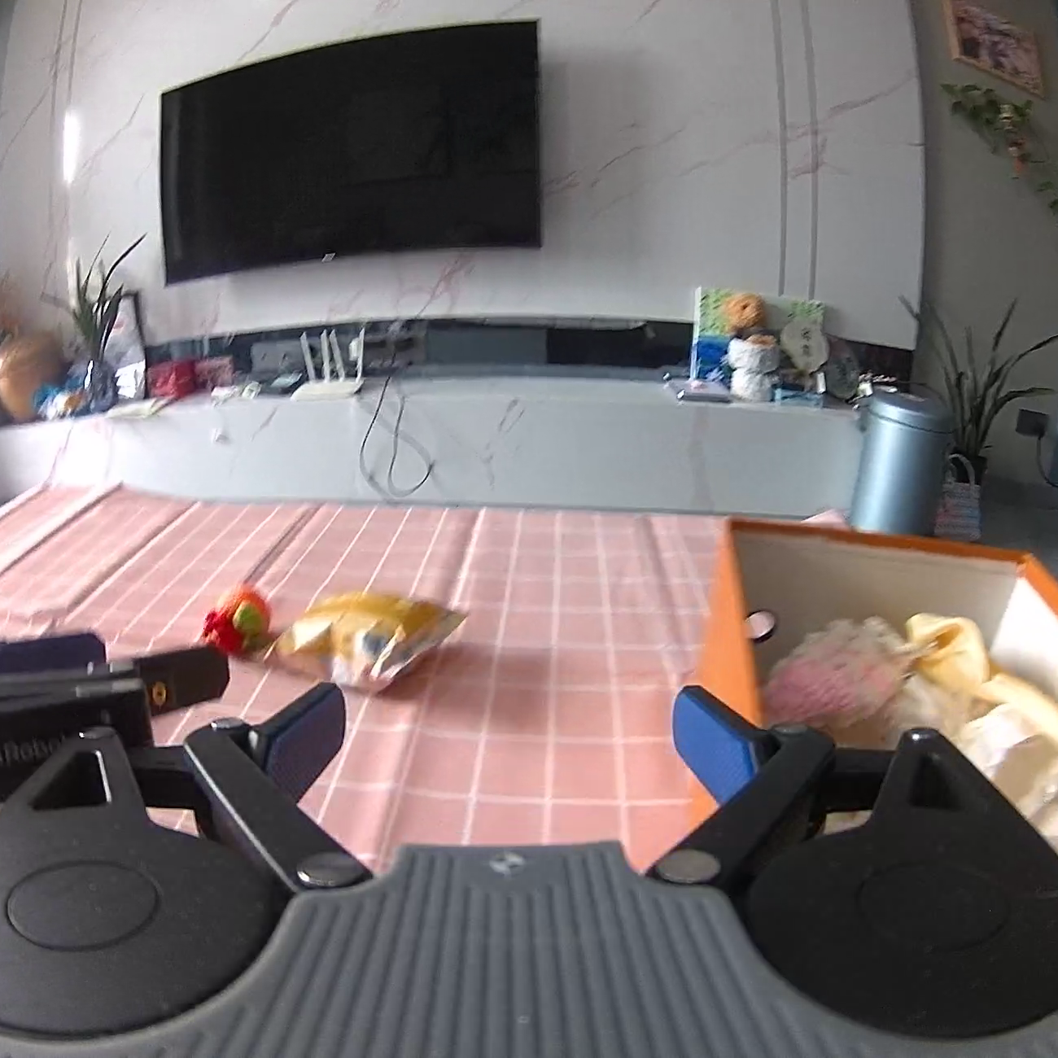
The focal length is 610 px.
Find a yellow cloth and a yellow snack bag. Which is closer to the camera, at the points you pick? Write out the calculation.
Yellow cloth: pixel (961, 651), depth ≈ 25.3 cm
Yellow snack bag: pixel (366, 634), depth ≈ 35.9 cm
Compare the depths: 25.3 < 35.9
Closer: yellow cloth
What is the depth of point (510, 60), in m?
1.224
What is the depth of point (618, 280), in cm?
157.3
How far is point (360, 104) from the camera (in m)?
1.311
